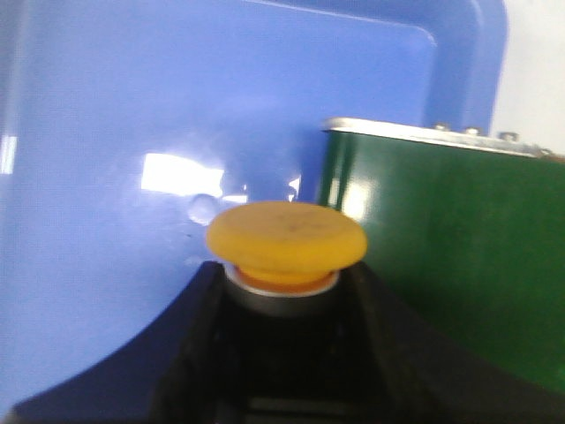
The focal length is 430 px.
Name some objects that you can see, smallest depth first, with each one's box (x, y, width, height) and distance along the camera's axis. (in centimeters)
1. green metal box: [319, 118, 246, 273], 17.3 cm
2. blue plastic tray: [0, 0, 506, 413], 23.3 cm

